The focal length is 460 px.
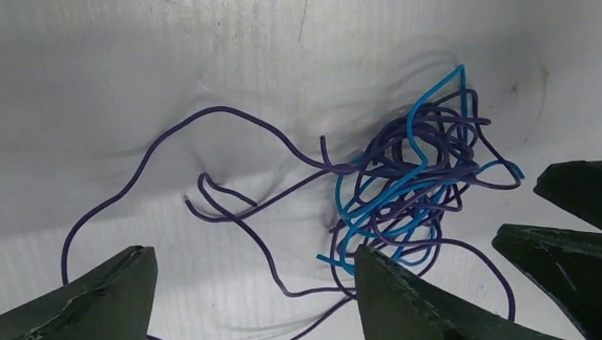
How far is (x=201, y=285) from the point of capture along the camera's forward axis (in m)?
0.19

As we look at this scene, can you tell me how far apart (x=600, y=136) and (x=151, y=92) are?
0.23m

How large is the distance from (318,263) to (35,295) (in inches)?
4.68

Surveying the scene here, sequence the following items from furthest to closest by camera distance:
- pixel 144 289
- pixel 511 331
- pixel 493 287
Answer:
1. pixel 493 287
2. pixel 144 289
3. pixel 511 331

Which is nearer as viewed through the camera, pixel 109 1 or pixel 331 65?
pixel 109 1

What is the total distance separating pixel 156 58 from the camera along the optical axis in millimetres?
145

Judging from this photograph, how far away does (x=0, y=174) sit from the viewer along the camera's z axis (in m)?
0.14

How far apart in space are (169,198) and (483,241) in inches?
6.59

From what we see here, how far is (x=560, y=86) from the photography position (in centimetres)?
22.1

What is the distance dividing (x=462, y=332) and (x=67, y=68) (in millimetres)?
130

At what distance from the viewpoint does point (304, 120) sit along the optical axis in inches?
6.91

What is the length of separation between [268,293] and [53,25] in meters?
0.14

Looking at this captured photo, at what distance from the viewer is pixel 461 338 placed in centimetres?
7.5

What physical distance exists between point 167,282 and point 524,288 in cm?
21.2

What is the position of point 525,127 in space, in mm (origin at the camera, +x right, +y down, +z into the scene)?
(104, -20, 222)

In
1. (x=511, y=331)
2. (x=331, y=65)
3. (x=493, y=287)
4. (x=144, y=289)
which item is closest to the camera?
(x=511, y=331)

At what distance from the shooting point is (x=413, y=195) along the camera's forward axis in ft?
0.66

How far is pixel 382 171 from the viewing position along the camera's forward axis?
19.7 centimetres

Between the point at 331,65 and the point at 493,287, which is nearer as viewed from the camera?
the point at 331,65

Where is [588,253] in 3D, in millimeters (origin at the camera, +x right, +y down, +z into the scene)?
(93, 27, 153)

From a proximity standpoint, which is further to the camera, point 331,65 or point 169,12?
point 331,65

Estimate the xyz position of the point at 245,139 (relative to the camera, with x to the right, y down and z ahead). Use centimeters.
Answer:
(-2.2, -1.2, 16.9)

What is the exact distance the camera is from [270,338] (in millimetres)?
214
